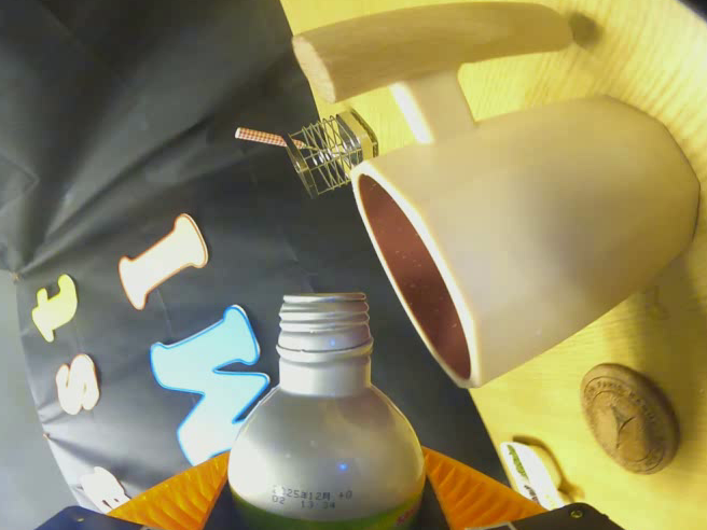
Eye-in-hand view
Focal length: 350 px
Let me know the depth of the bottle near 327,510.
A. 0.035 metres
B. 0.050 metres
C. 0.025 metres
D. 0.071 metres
D

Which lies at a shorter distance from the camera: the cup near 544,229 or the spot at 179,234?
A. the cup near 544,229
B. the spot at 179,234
A

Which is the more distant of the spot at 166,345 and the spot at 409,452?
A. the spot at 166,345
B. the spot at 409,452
A

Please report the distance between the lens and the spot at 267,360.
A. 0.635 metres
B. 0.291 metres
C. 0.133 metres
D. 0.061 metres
A

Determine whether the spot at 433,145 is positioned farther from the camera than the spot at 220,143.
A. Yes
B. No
B

